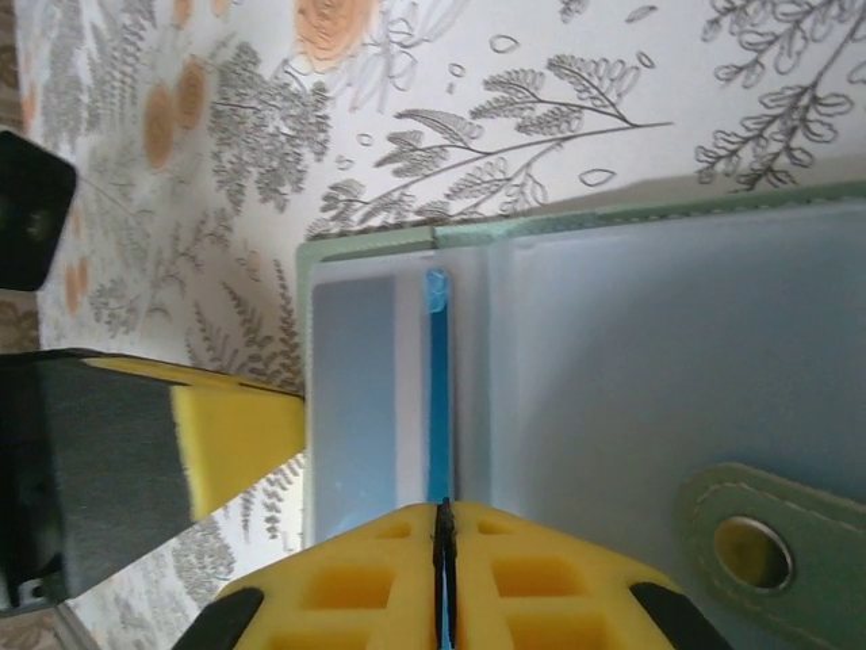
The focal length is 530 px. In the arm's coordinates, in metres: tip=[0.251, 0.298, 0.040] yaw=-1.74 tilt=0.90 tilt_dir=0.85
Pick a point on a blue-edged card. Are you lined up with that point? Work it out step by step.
Blue-edged card: pixel (436, 393)
Where the gripper would land if lowered straight down: (518, 496)
Offset right in the image ≈ -0.019 m
Offset up in the image ≈ 0.020 m
Image right, in the arm's axes = (cos(yaw), sin(yaw)) = (cos(-1.74), sin(-1.74)) = (-0.168, -0.986)
Image up, in the arm's axes = (-sin(yaw), cos(yaw)) = (0.986, -0.168)
Move = offset right × image right + offset up × image up = -0.019 × (-0.168, -0.986) + 0.020 × (0.986, -0.168) = (0.023, 0.015) m
Target = tip + move = (0.251, 0.298) + (0.023, 0.015) = (0.274, 0.313) m
Distance to move = √(0.023² + 0.015²) = 0.027 m
Lined up (within 0.02 m)? 0.027 ≥ 0.02, so no
